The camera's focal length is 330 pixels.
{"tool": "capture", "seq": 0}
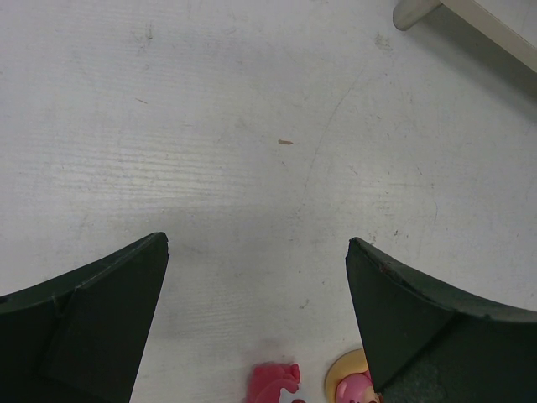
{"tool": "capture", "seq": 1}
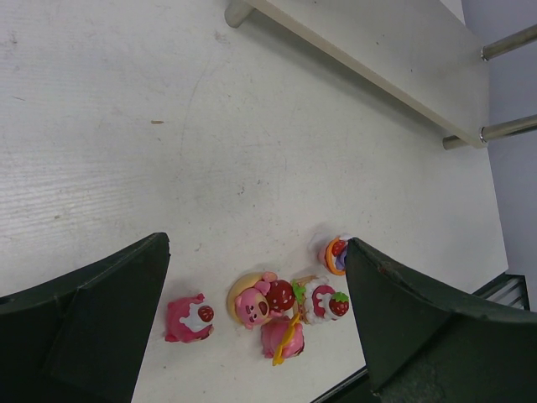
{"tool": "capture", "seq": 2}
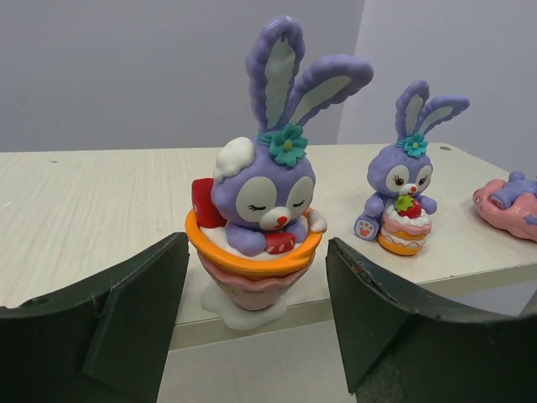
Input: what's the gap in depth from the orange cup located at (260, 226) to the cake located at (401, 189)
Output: Roughly 0.065 m
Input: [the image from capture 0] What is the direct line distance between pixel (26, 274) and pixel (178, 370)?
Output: Roughly 0.121 m
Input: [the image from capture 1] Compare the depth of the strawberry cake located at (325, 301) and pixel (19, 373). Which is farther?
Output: The strawberry cake located at (325, 301)
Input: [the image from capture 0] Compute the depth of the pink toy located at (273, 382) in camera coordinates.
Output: Roughly 0.223 m
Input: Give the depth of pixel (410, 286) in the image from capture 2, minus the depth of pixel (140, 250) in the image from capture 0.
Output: -0.030 m
